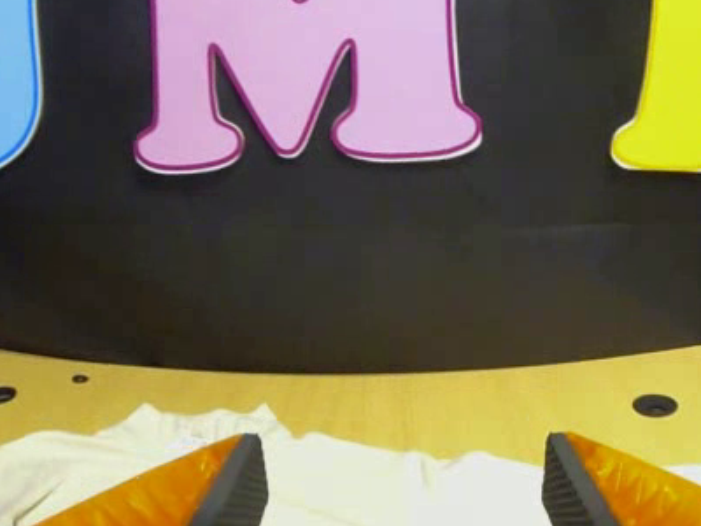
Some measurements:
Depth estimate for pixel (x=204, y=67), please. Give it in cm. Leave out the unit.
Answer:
53.3
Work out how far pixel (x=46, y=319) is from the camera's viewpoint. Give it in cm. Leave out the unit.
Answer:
69.4
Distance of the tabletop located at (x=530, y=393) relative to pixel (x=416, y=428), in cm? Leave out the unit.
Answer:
14.4
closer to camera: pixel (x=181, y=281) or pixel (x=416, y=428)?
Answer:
pixel (x=416, y=428)
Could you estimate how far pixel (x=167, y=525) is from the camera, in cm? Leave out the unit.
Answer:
10.4
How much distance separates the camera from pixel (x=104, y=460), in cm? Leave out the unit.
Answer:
48.5
